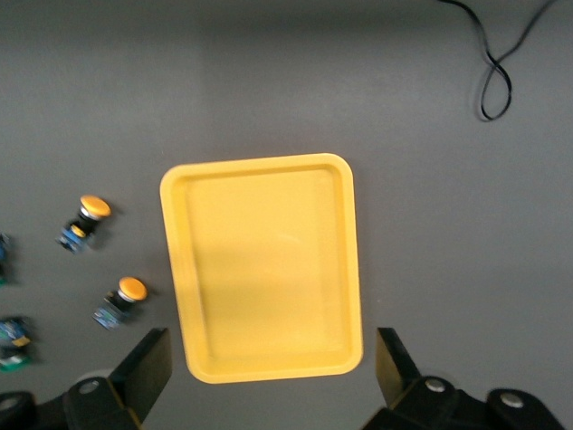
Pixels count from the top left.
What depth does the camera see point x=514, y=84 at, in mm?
479 mm
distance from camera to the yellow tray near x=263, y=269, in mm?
532 mm
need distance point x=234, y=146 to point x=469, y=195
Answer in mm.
348 mm
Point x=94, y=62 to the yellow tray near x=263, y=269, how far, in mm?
378 mm
